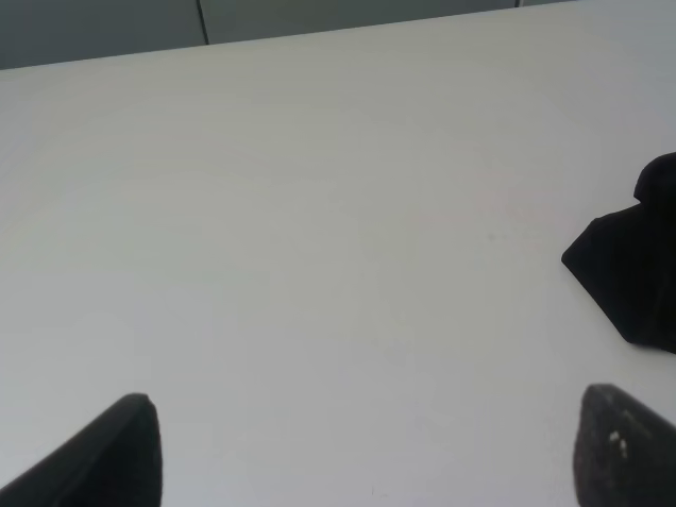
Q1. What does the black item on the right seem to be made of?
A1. It looks like a soft, matte fabric.

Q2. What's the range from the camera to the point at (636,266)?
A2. I'd say 16.5 inches.

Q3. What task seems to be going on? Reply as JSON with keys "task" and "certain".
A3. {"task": "possibly handling the black item on the table", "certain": false}

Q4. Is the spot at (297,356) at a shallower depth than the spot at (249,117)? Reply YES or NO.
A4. YES

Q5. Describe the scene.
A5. A plain, pale work surface fills most of the view, with a grey area beyond its far edge. A black item is partly visible at the right edge. Two dark, blurry gripper fingers show at the bottom corners.

